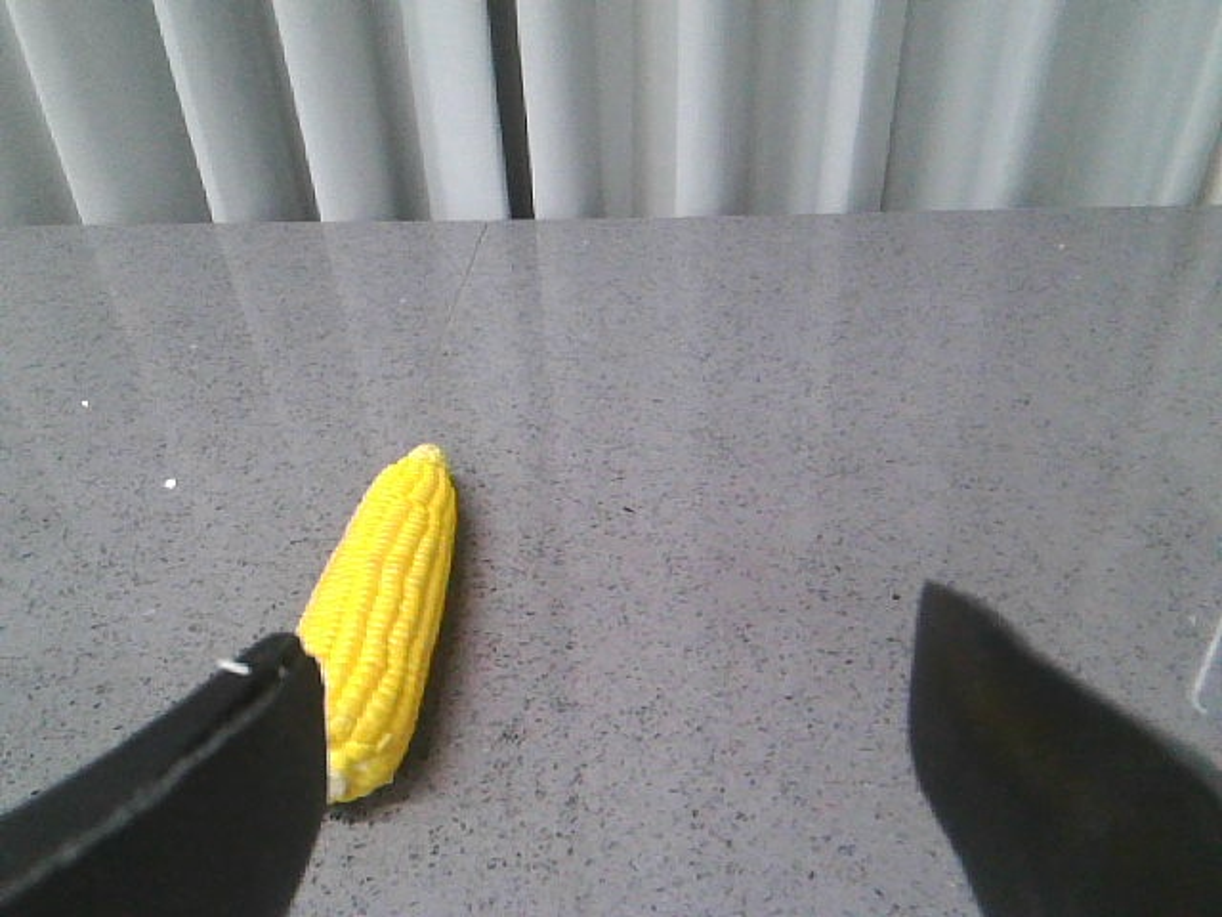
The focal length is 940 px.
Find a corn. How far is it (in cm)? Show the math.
Position in the image: (386, 616)
Edges: (305, 607), (437, 638)
Span in pixels = sqrt((437 - 305)**2 + (638 - 607)**2) = 136 px
True span ~ 4.9 cm
Depth = focal length * true span / span in pixels = 940 * 4.9 / 136 = 33.9 cm
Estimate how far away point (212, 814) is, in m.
0.087
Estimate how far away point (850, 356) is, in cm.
55.5
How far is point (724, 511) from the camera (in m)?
0.443
